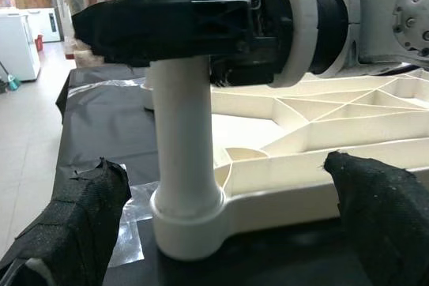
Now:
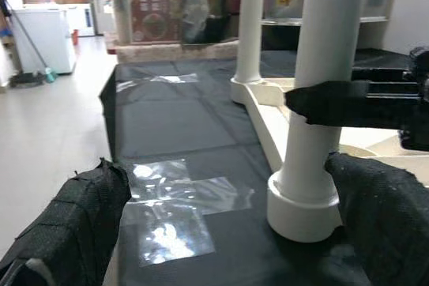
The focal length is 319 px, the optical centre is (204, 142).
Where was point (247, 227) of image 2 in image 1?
hidden
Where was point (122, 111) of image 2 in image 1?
[70, 116]
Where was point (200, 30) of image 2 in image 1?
hidden
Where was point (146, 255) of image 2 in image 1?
hidden
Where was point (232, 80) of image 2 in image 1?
hidden
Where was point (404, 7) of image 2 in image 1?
hidden
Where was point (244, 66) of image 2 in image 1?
hidden
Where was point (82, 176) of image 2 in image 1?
on the gripper
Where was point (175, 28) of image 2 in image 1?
hidden
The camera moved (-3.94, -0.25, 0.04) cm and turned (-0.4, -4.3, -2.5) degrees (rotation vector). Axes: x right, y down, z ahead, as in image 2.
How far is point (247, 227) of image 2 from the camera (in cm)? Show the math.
Same point in image 1: hidden, so can't triangulate
Estimated depth ≈ 26.0 cm
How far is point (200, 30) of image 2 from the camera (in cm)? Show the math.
Same point in image 1: hidden, so can't triangulate
Estimated depth ≈ 116.1 cm
